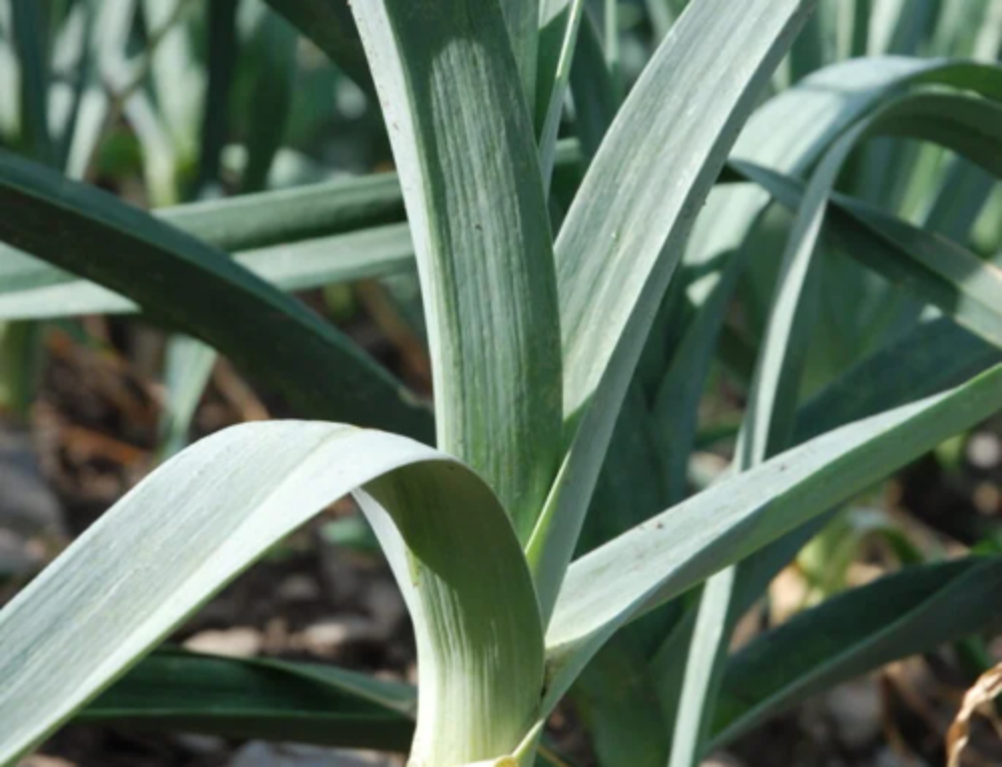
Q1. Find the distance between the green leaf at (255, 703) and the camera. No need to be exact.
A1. Around 70 centimeters.

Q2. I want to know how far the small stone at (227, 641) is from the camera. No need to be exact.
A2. Around 96 centimeters.

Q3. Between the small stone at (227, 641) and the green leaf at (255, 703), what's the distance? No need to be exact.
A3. Around 27 centimeters.

